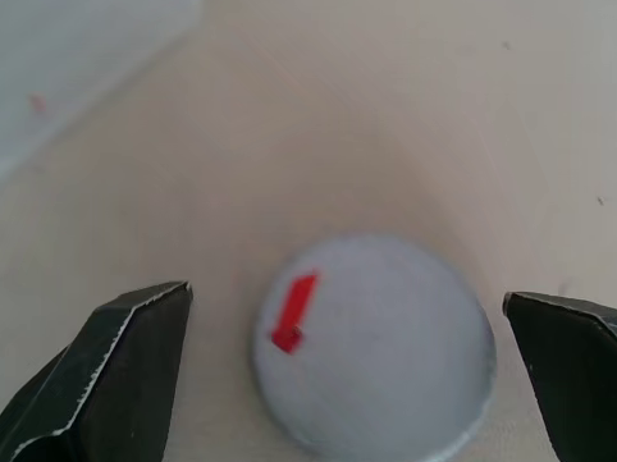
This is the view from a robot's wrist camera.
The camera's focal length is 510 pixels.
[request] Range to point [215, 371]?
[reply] 10.0 centimetres
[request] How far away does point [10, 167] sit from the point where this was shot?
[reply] 12.5 centimetres
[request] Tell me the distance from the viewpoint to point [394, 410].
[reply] 9.4 centimetres
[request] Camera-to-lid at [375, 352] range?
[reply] 9.9 centimetres
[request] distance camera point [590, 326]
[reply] 7.4 centimetres
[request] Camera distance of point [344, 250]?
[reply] 11.1 centimetres
